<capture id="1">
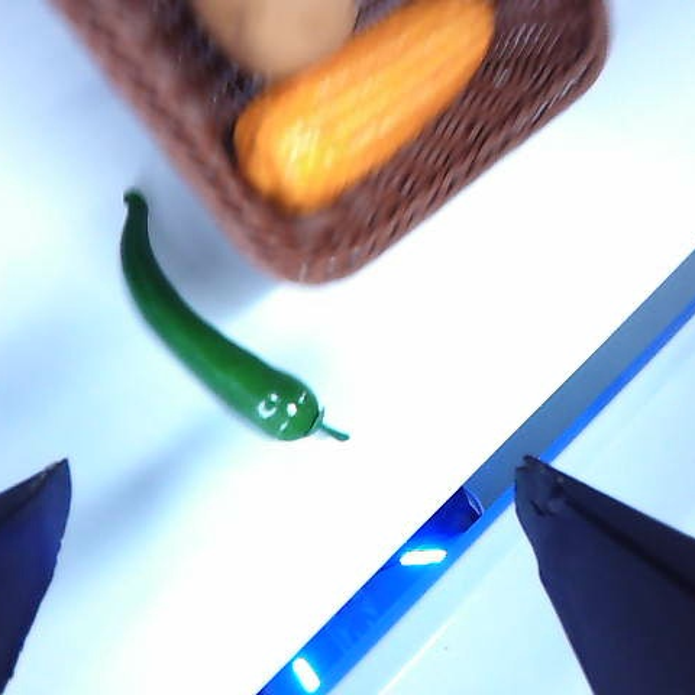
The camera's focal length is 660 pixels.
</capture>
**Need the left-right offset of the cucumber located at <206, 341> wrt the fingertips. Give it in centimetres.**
Should be 4.2 centimeters to the left.

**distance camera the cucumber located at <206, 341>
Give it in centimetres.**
Maybe 30.8 centimeters.

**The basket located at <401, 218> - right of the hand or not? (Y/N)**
Y.

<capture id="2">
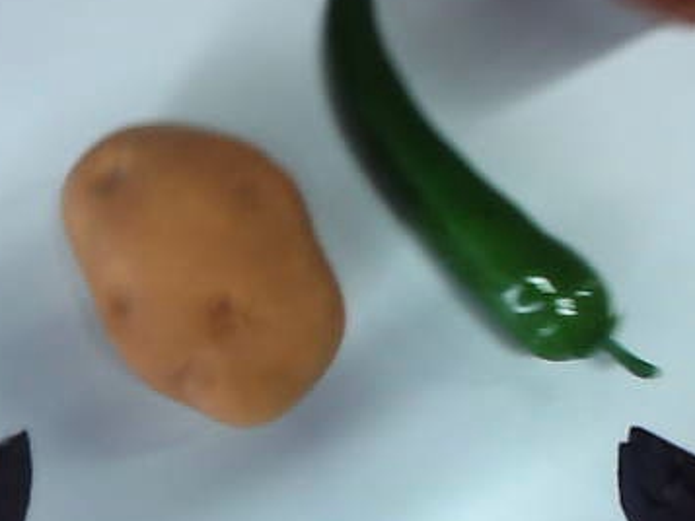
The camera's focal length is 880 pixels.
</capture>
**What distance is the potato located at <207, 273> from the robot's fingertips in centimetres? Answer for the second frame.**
About 9.5 centimeters straight-line.

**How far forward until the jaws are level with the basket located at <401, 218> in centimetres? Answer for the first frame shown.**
It's 15.1 centimeters.

